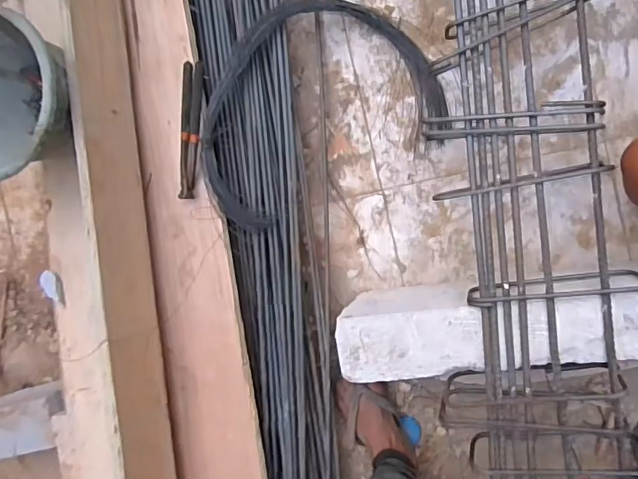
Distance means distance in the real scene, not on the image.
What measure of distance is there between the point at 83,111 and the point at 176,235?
25.5cm

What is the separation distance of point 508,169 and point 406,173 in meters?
0.263

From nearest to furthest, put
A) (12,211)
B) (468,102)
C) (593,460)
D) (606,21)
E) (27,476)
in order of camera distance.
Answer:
(468,102) < (606,21) < (593,460) < (12,211) < (27,476)

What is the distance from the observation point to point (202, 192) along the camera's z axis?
2.802ft

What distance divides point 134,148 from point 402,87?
1.555ft

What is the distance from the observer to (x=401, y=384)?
3.241 feet

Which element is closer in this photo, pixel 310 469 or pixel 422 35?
pixel 422 35

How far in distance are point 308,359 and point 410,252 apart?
0.867 feet

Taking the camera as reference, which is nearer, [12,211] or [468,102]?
[468,102]

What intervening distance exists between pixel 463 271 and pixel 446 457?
14.41 inches

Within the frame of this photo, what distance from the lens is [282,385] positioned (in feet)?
3.031

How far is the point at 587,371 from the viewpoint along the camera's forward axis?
0.863 metres

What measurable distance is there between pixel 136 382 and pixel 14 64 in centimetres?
56.1

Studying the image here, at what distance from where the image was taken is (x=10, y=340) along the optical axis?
48.66 inches

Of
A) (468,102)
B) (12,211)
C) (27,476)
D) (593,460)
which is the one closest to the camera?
(468,102)

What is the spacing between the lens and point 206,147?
0.838 metres

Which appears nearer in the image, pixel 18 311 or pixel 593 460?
pixel 593 460

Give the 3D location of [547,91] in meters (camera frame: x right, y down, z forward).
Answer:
(0.399, -0.258, 0.804)

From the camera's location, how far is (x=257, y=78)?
0.865 metres

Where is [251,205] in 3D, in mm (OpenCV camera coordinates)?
(-112, -63, 883)

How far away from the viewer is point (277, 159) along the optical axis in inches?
34.95

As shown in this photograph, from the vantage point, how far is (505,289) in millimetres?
688

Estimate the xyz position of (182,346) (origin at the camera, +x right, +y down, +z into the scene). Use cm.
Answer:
(-22.8, 17.6, 91.9)
